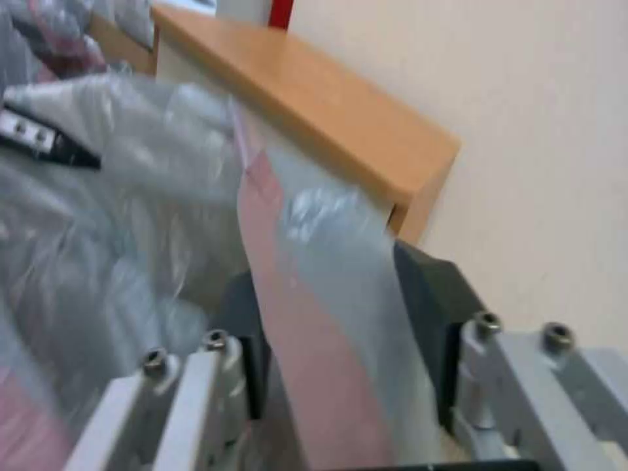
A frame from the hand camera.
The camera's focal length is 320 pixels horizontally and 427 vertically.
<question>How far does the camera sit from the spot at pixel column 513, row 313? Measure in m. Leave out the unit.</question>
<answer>0.661</answer>
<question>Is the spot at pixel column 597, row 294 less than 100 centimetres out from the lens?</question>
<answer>yes</answer>
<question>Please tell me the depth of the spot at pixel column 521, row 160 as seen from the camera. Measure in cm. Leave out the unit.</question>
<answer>58.4</answer>
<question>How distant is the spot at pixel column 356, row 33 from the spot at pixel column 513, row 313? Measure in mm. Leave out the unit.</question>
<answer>554</answer>
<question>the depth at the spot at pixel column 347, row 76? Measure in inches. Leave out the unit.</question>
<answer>22.8</answer>
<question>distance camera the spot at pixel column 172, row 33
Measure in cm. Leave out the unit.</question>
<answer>42.5</answer>
